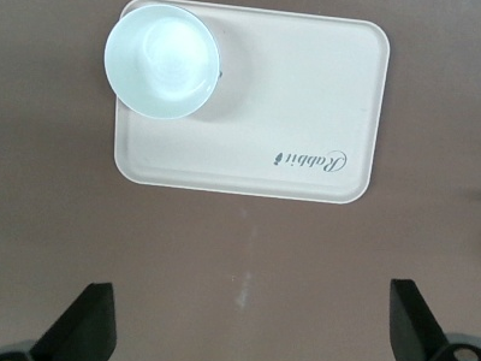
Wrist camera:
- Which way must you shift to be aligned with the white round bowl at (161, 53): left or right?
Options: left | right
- left
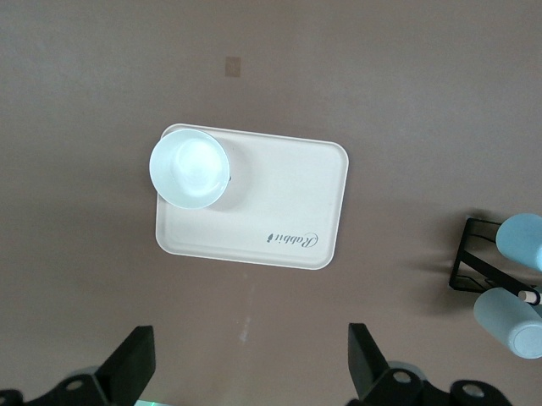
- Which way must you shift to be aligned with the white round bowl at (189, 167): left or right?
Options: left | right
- left
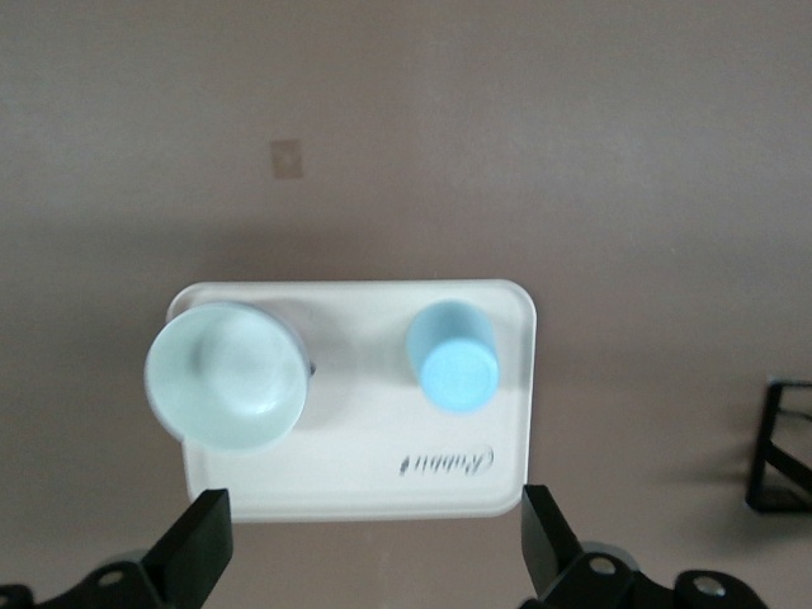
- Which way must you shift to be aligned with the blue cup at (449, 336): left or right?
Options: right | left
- right
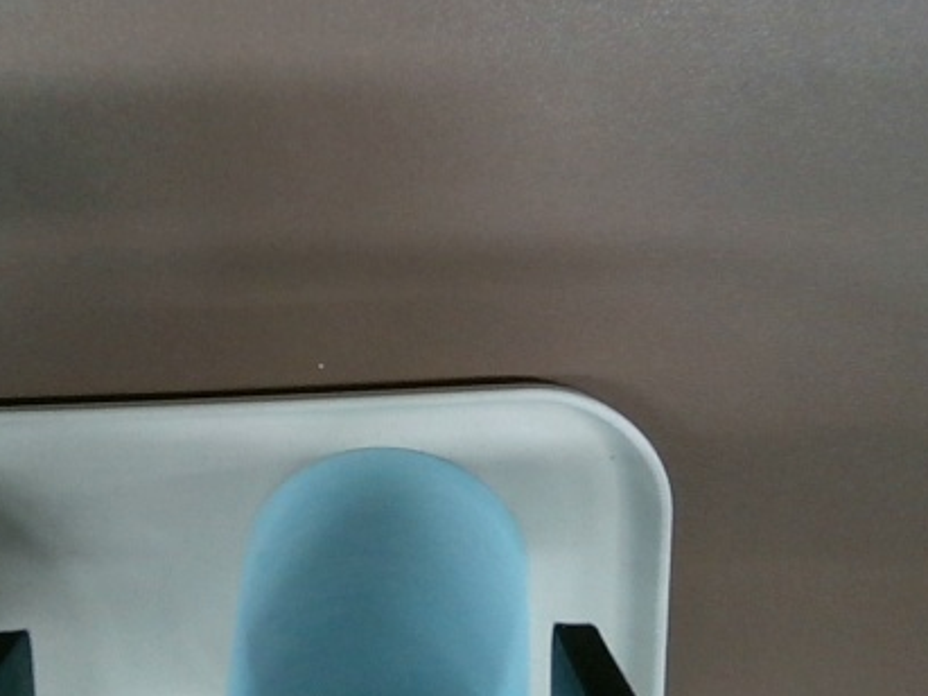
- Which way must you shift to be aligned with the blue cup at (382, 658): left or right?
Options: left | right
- right
